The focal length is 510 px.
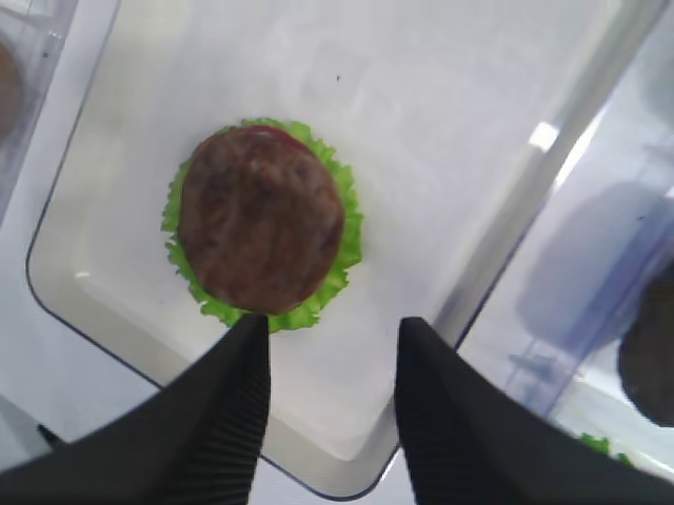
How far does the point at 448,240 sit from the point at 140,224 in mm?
191

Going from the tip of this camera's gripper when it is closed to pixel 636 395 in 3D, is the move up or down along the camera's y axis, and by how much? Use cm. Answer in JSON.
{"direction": "down", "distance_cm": 3.7}

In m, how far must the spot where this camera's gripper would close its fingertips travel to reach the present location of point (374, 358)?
0.18

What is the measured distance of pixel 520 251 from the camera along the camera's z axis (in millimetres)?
270

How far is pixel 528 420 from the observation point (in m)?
0.08

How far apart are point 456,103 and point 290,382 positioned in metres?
0.19

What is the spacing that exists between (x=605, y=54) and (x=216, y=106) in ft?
0.68

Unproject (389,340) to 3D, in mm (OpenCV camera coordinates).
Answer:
(28, 59, 291)

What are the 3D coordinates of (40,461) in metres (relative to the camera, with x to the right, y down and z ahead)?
(-0.035, 0.026, 0.060)

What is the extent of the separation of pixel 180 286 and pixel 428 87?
7.50 inches

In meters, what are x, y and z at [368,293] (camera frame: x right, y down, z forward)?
(0.016, 0.032, 0.291)

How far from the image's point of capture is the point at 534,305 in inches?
10.65

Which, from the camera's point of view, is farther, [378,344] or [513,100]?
[378,344]

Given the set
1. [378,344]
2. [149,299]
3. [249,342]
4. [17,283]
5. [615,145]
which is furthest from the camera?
[17,283]

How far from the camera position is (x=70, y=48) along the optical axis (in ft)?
1.07

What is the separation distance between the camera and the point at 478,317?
0.913ft

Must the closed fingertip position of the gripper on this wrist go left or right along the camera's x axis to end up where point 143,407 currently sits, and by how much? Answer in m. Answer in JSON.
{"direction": "left", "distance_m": 0.029}

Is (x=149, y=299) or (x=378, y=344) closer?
(x=378, y=344)

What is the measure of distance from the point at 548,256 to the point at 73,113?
29.7 centimetres

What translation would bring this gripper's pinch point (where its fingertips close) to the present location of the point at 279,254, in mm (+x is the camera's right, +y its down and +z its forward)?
(-31, -16, 144)

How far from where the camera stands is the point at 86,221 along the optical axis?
1.106 feet

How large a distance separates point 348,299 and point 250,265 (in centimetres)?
6.1

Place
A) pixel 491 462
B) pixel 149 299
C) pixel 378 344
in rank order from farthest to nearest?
pixel 149 299 > pixel 378 344 > pixel 491 462

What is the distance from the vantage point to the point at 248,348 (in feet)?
0.32

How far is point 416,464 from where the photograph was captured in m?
0.10

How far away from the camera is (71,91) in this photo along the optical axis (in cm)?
32.8

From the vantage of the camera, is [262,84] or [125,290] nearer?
[262,84]
